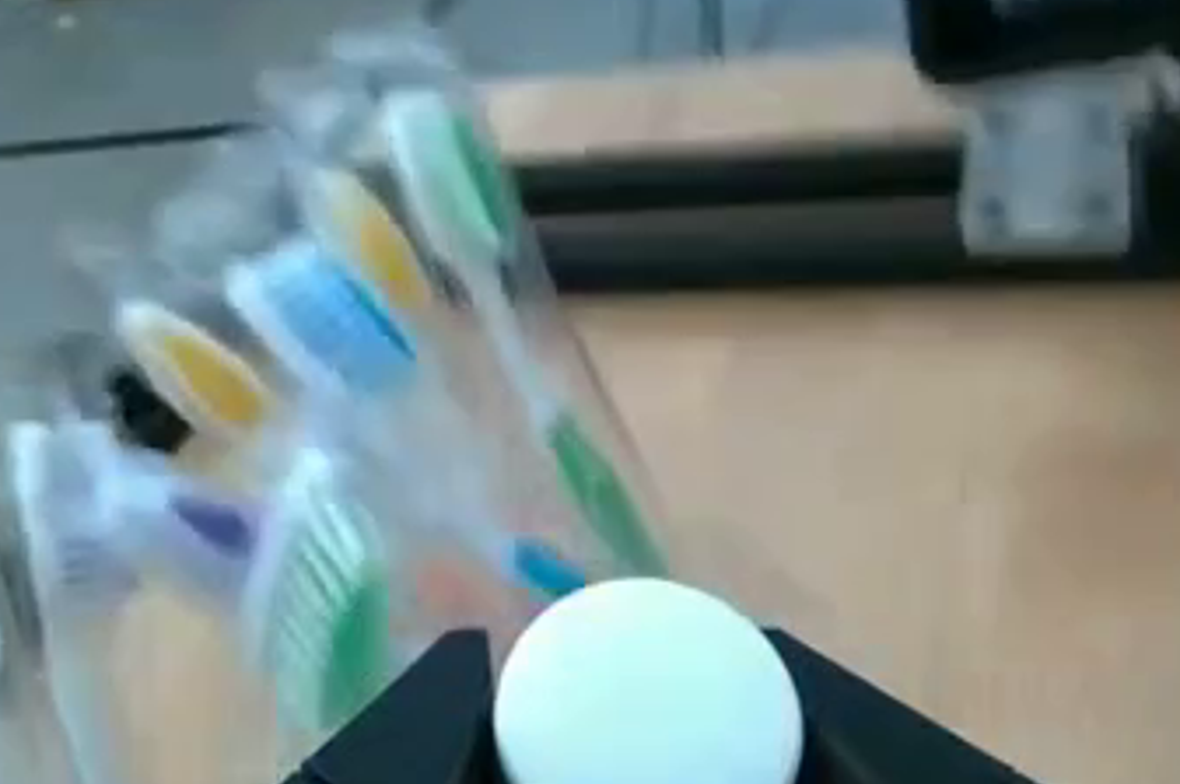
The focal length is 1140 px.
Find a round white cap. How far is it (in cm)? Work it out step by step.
Location: (646, 708)
Opposite edges: (495, 726), (800, 726)
Span in pixels = 800 - 495 = 305 px
True span ≈ 2.3 cm
Depth = focal length · true span / span in pixels = 1140 · 2.3 / 305 = 8.6 cm
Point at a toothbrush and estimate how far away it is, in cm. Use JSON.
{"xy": [449, 176], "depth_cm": 19.4}
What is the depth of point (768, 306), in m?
0.41
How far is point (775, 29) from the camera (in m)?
2.40
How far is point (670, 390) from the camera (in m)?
0.39
